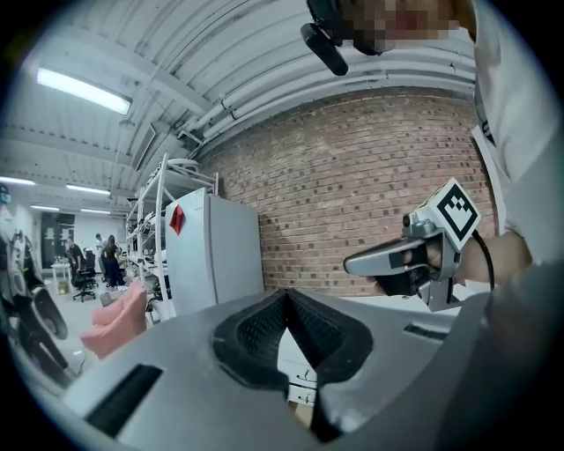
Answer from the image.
Input: Give the depth of point (234, 249) relative to the camera.
Output: 81.5 centimetres
Input: Compared with point (222, 140), is point (399, 202) farther from the camera? True or false?
Output: false
Input: Find out if point (194, 247) is farther than 100 centimetres from the camera
True or false?
Output: false
Input: Is point (173, 272) nearer the camera than point (332, 166) is? True or false?
Output: true
Input: distance camera point (295, 145)
Output: 109.2 centimetres
Input: Not the pixel distance, the real one: how far is point (399, 202) from point (332, 166)?
Output: 56.1 centimetres
